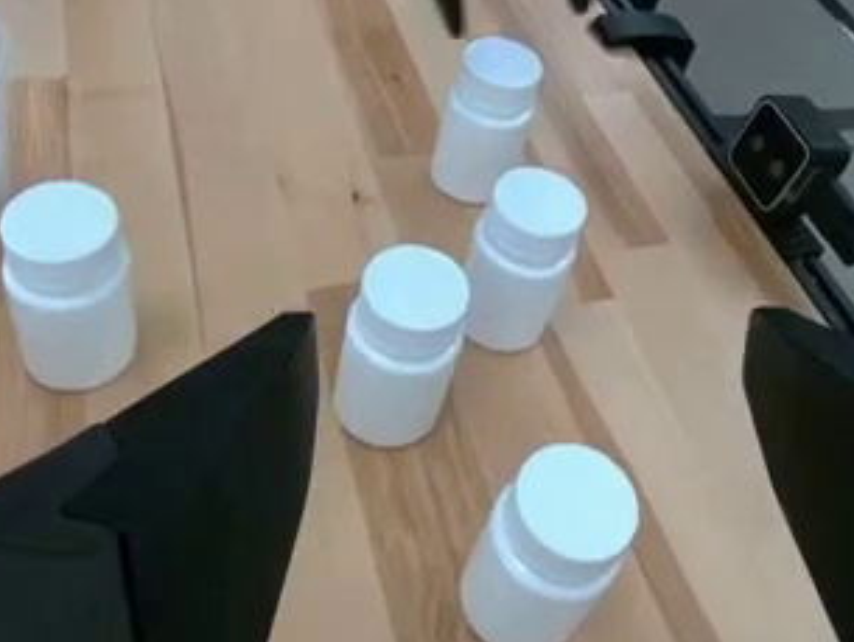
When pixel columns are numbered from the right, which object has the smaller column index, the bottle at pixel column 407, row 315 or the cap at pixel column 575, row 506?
the cap
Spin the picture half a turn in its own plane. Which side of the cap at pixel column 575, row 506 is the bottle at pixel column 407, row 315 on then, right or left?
right
